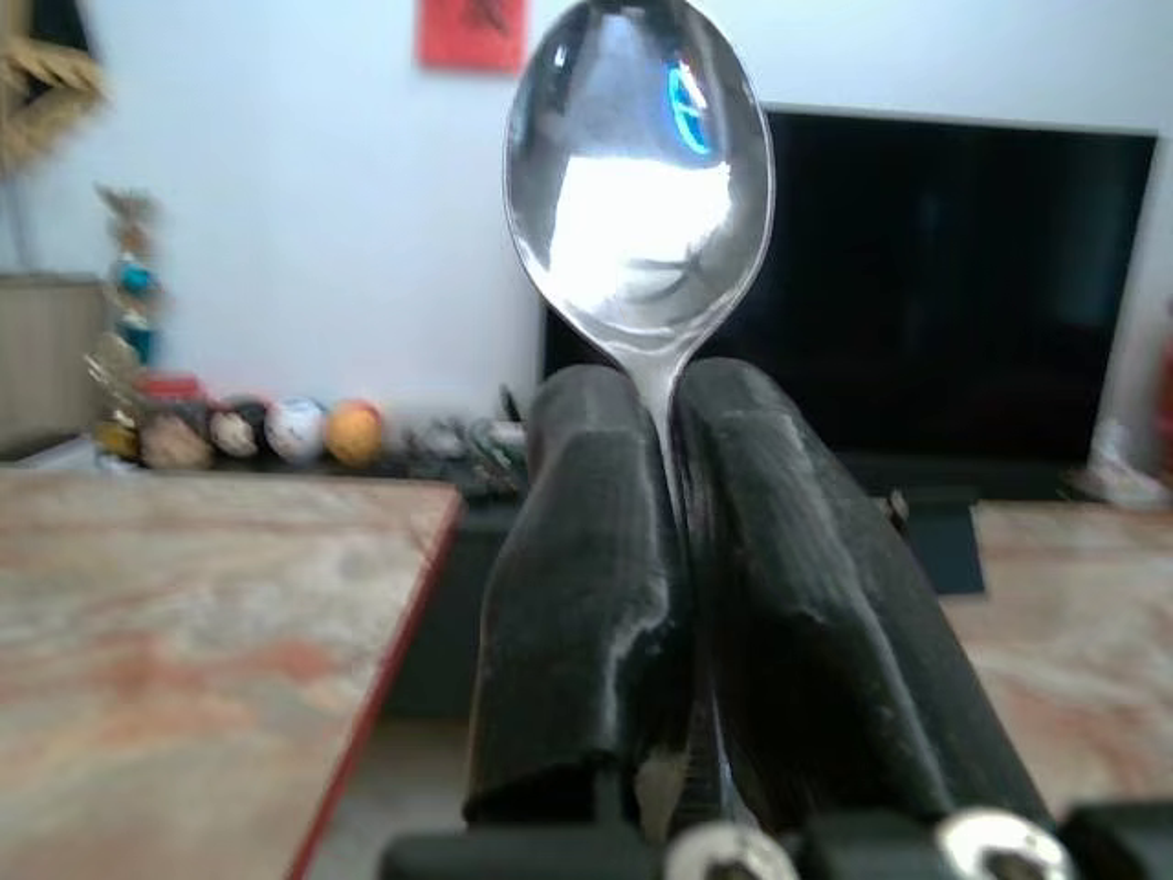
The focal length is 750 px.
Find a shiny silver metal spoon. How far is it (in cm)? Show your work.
Location: (636, 138)
Edges: (517, 248), (765, 248)
Apparent size = 765 - 517 = 248 px
Physical size ≈ 3.6 cm
Depth = focal length × physical size / apparent size = 750 × 3.6 / 248 = 10.9 cm
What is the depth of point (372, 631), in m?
0.512
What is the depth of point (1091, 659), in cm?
52.3
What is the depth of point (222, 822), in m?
0.331
